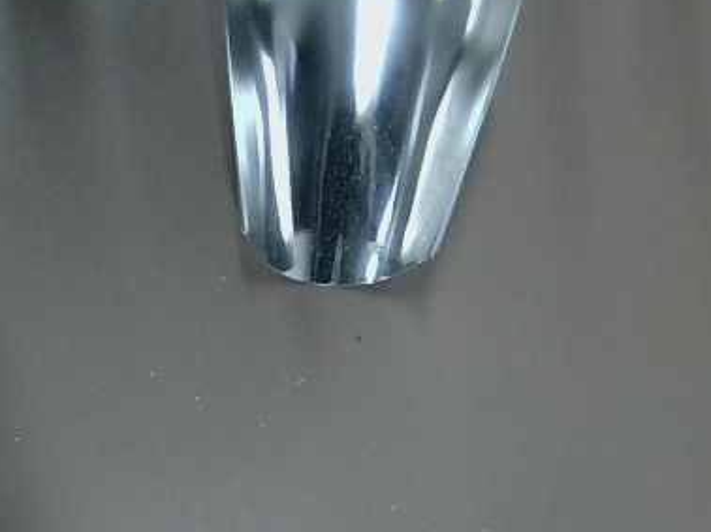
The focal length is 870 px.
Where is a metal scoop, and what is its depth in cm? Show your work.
Pixel: (365, 47)
Opposite edges: (234, 115), (484, 115)
Span in pixels = 484 - 234 = 250 px
Real span ≈ 8.5 cm
Distance = focal length · real span / span in pixels = 870 · 8.5 / 250 = 29.6 cm
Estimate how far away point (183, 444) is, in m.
0.32
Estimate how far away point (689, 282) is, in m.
0.33
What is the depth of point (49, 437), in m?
0.32
